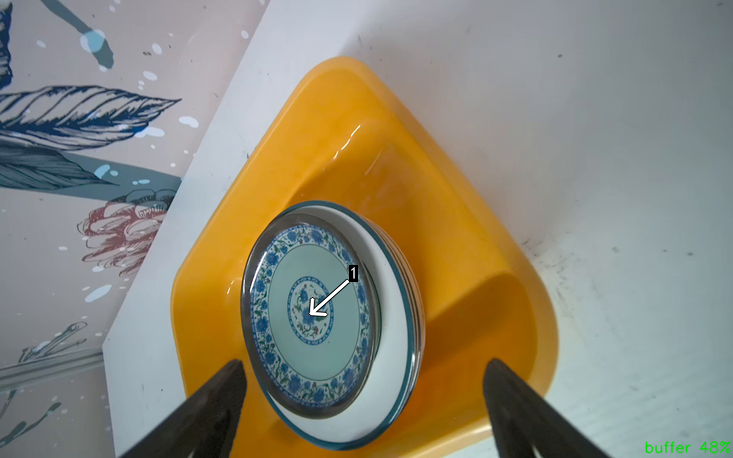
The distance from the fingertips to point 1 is 13.6 cm.
